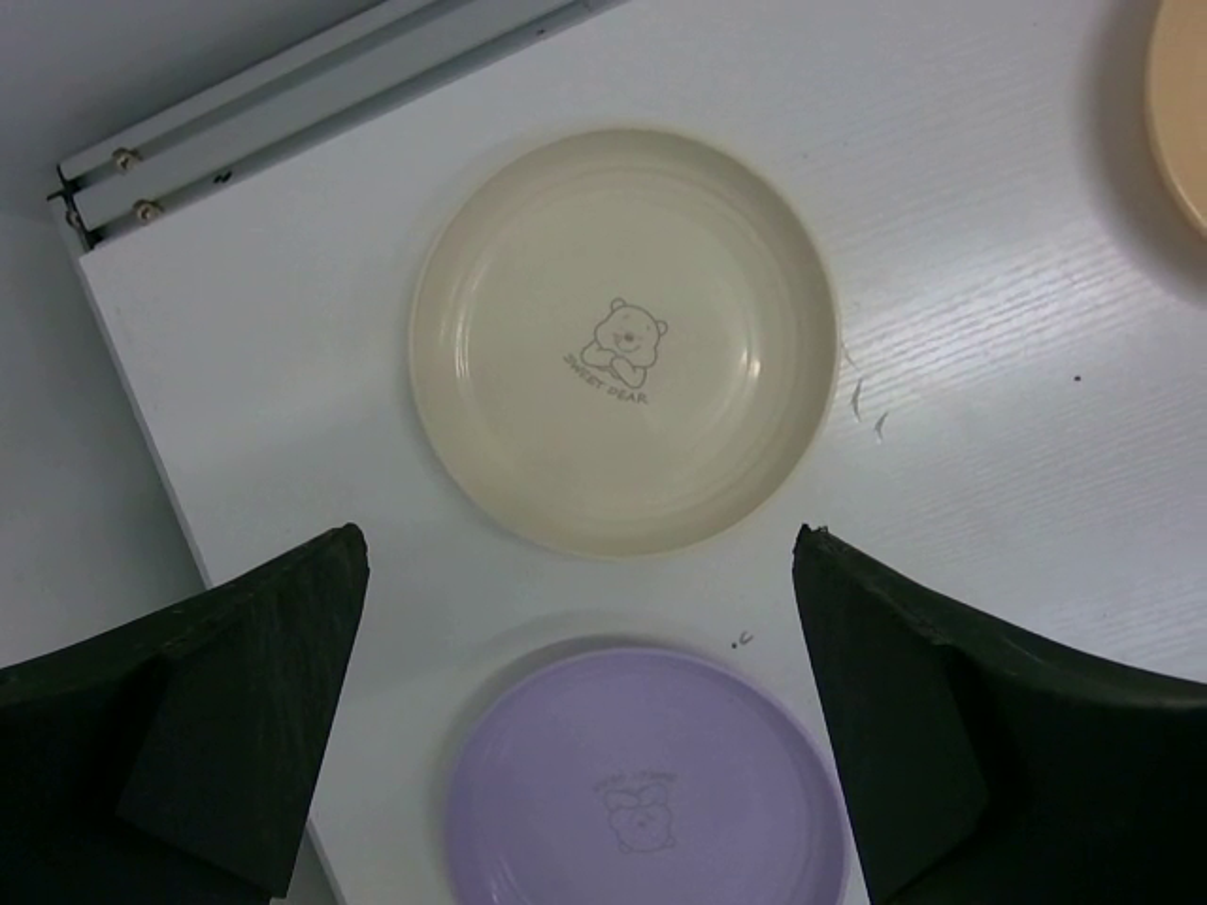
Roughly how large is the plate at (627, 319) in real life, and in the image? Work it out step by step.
Actual size ≈ 20.0 cm
Opposite edges: (430, 439), (813, 248)
Apparent size = sqrt((813 - 430)^2 + (439 - 248)^2) = 428 px
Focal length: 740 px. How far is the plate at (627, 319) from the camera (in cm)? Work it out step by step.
Depth = focal length * actual size / apparent size = 740 * 20.0 / 428 = 34.6 cm
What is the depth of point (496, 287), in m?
0.36
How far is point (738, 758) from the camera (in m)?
0.37
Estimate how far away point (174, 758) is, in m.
0.08
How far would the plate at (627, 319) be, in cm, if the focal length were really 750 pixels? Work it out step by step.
Depth = focal length * actual size / apparent size = 750 * 20.0 / 428 = 35.0 cm
